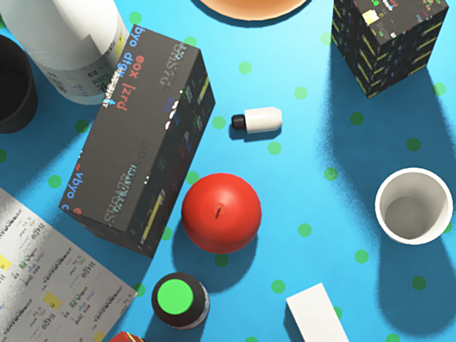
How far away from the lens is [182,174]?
139.3cm

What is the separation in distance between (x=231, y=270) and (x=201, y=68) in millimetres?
240

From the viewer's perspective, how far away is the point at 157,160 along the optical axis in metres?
1.215

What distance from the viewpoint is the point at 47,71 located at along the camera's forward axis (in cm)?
131.9

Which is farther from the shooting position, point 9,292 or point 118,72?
point 9,292

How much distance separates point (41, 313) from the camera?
1.415 metres

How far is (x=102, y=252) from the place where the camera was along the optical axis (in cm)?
142.1

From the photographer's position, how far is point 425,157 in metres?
1.420

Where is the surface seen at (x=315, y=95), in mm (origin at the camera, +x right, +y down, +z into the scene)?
(85, -72, 1434)

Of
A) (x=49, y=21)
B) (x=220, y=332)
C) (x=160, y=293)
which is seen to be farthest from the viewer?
(x=220, y=332)

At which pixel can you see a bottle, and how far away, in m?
(180, 301), 1.298 m

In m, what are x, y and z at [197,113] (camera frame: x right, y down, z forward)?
(-0.028, -0.051, 1.336)

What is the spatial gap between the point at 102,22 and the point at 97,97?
0.646 feet

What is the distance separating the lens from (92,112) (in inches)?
56.75

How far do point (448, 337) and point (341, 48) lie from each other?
0.290 m

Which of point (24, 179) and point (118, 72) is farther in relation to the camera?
point (24, 179)

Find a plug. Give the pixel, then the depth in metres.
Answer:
[257, 120], 1.410 metres

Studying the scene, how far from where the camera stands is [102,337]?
4.621ft

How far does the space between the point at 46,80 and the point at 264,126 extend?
21.9 centimetres
